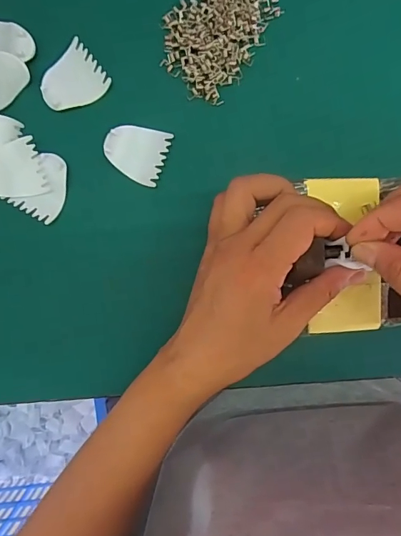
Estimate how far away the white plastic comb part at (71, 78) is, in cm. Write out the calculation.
Edge pixels: (45, 102), (96, 60)
Real size ≈ 4.8 cm
Apparent size = √((96 − 45)² + (102 − 60)²) = 66 px
Focal length ≈ 410 px
Distance = focal length × real size ÷ apparent size = 410 × 4.8 ÷ 66 = 29.8 cm
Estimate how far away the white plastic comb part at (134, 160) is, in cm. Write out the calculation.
Edge pixels: (103, 142), (164, 162)
Real size ≈ 4.5 cm
Apparent size = √((164 − 103)² + (162 − 142)²) = 64 px
Distance = focal length × real size ÷ apparent size = 410 × 4.5 ÷ 64 = 28.8 cm
